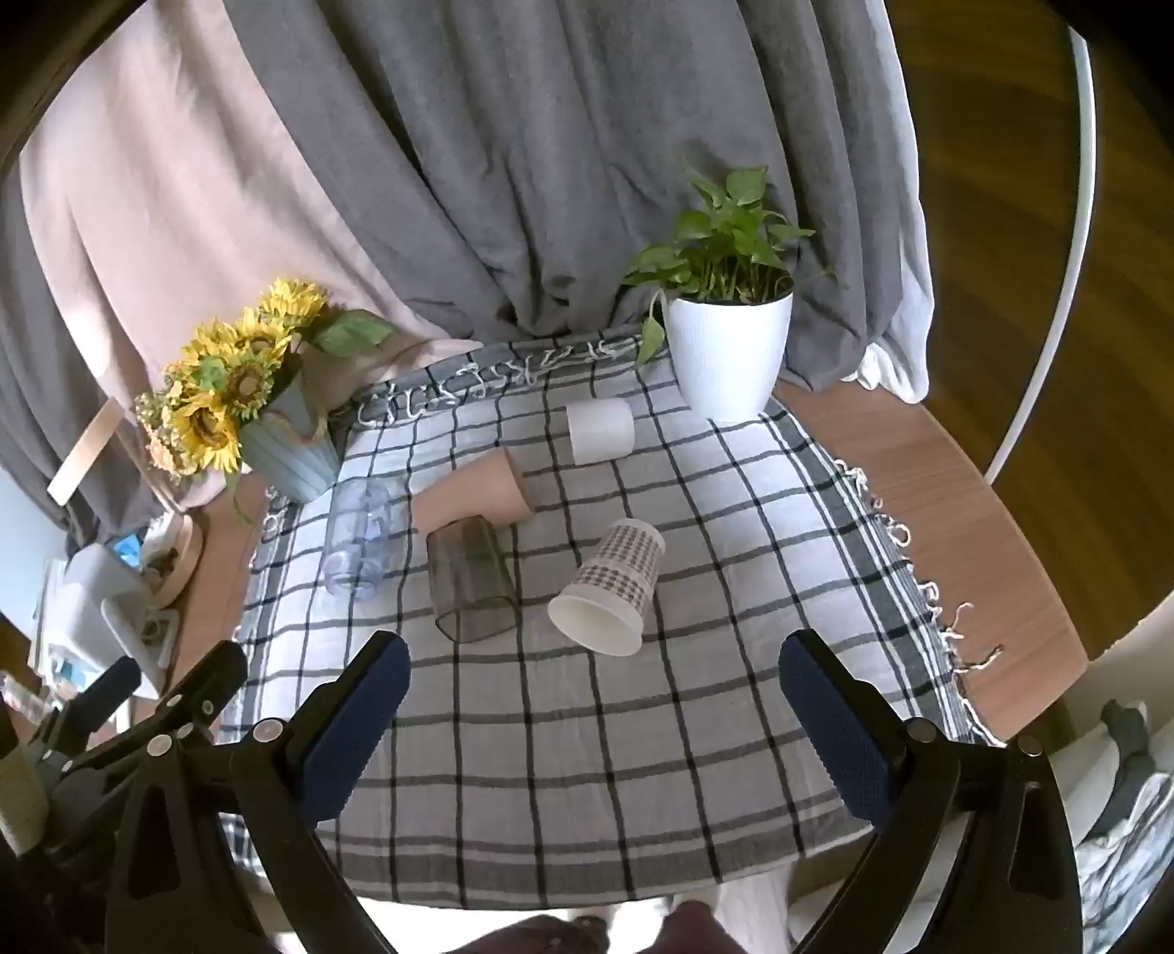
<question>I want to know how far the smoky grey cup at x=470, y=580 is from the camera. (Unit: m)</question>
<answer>0.349 m</answer>
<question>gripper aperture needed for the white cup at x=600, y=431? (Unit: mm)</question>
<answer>67 mm</answer>
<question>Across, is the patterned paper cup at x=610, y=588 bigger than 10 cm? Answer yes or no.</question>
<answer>no</answer>
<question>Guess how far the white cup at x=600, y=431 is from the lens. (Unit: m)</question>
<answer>0.449 m</answer>
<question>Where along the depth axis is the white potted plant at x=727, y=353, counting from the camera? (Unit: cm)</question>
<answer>42.0 cm</answer>
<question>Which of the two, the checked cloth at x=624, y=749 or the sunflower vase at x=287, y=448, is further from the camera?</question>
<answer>the sunflower vase</answer>
